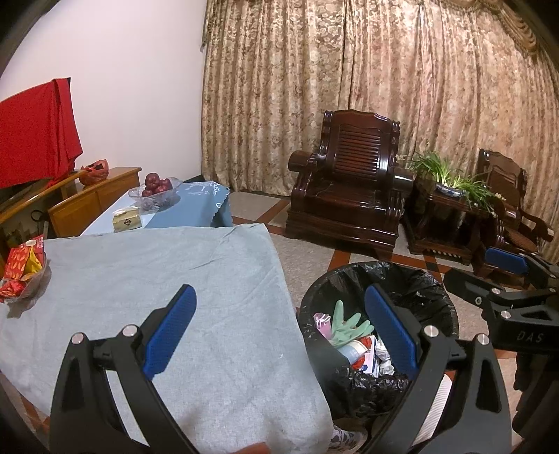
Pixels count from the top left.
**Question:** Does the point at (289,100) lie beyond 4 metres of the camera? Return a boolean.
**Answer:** False

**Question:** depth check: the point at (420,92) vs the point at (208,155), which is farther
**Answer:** The point at (208,155).

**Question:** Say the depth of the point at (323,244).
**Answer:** Approximately 1.56 metres.

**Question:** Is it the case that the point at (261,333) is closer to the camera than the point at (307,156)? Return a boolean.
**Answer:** True

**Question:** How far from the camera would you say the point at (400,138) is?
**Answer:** Approximately 1.67 metres.

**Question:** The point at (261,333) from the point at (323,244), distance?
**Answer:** Approximately 1.26 metres.

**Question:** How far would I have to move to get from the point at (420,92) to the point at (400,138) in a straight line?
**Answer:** Approximately 0.53 metres.

